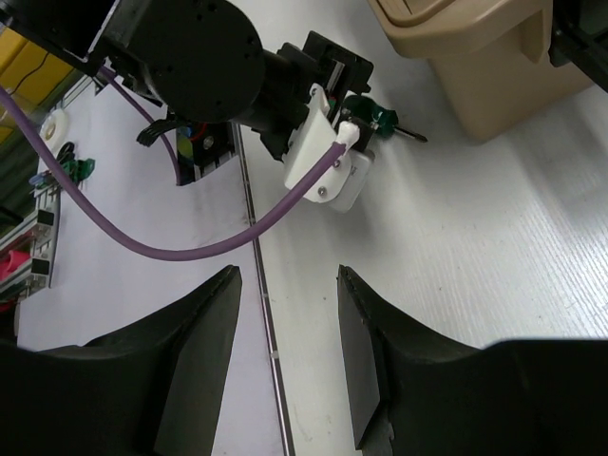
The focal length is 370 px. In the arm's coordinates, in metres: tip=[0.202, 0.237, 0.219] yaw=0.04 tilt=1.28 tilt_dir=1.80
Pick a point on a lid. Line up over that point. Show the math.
Lid: at (406, 13)
Where the gripper would land: (424, 323)
Gap right in the image ≈ 0.051 m (measured in the arm's xy plane; from this camera angle, the point appears left of the landing spot)
Gap up in the image ≈ 0.136 m
Image right, in the arm's axes = (cos(yaw), sin(yaw)) = (cos(0.04), sin(0.04)) = (0.999, 0.040)
Image up, in the arm's axes = (-sin(yaw), cos(yaw)) = (-0.040, 0.999)
Move = gap right · image right + gap up · image up = 0.051 · (0.999, 0.040) + 0.136 · (-0.040, 0.999) = (0.046, 0.138) m
Target = tip + move = (0.202, 0.237) + (0.046, 0.138) = (0.248, 0.375) m
Length of the move = √(0.046² + 0.138²) = 0.145 m
Lined up before the move (within 0.02 m)? 0.145 ≥ 0.02, so no
